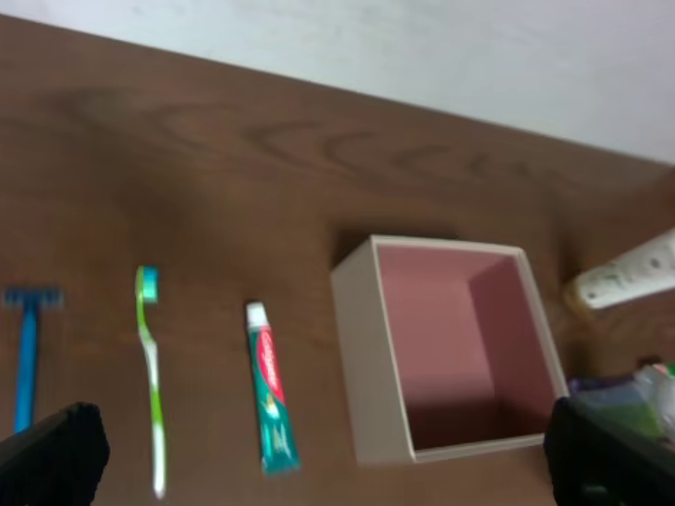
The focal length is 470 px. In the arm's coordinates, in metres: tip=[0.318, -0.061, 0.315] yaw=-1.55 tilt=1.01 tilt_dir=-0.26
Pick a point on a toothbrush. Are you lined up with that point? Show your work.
Toothbrush: pixel (146, 274)
Going straight down, the gripper lands at: (140, 481)
Offset right in the image ≈ -0.026 m
Offset up in the image ≈ 0.169 m
Image right, in the arm's axes = (cos(yaw), sin(yaw)) = (cos(-1.55), sin(-1.55)) = (0.021, -1.000)
Image up, in the arm's axes = (-sin(yaw), cos(yaw)) = (1.000, 0.021)
Move = offset right * image right + offset up * image up = -0.026 * (0.021, -1.000) + 0.169 * (1.000, 0.021) = (0.168, 0.030) m
Target = tip + move = (0.318, -0.061) + (0.168, 0.030) = (0.486, -0.031) m
Length of the move = sqrt(0.168^2 + 0.030^2) = 0.171 m
Lined up (within 0.02 m)? 0.171 >= 0.02, so no
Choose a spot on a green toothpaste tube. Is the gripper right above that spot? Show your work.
Green toothpaste tube: pixel (280, 460)
Going straight down, the gripper lands at: (140, 481)
Offset right in the image ≈ 0.111 m
Offset up in the image ≈ 0.020 m
Image right, in the arm's axes = (cos(yaw), sin(yaw)) = (cos(-1.55), sin(-1.55)) = (0.021, -1.000)
Image up, in the arm's axes = (-sin(yaw), cos(yaw)) = (1.000, 0.021)
Move = offset right * image right + offset up * image up = 0.111 * (0.021, -1.000) + 0.020 * (1.000, 0.021) = (0.022, -0.111) m
Target = tip + move = (0.318, -0.061) + (0.022, -0.111) = (0.340, -0.172) m
Length of the move = sqrt(0.022^2 + (-0.111)^2) = 0.113 m
Lined up (within 0.02 m)? 0.113 >= 0.02, so no
